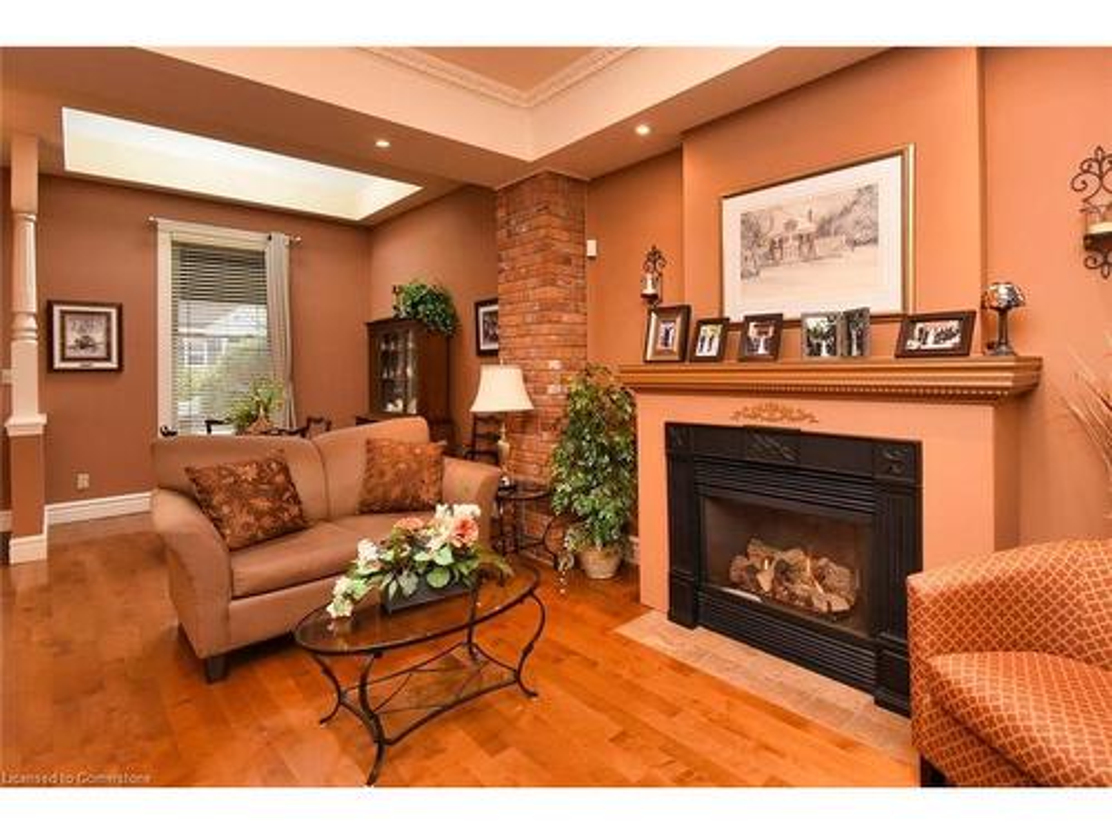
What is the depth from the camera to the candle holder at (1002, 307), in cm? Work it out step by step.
Edge pixels: (1003, 281), (1003, 355)
Actual size across the line of sight ~ 26.4 cm
Size in pixels = 355 - 281 = 74 px
Focal length ~ 590 px
Depth = focal length * actual size / size in pixels = 590 * 26.4 / 74 = 210.5 cm
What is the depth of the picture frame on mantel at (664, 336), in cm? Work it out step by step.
Edge pixels: (667, 305), (667, 362)
Actual size across the line of sight ~ 32.0 cm
Size in pixels = 362 - 305 = 57 px
Depth = focal length * actual size / size in pixels = 590 * 32.0 / 57 = 331.2 cm
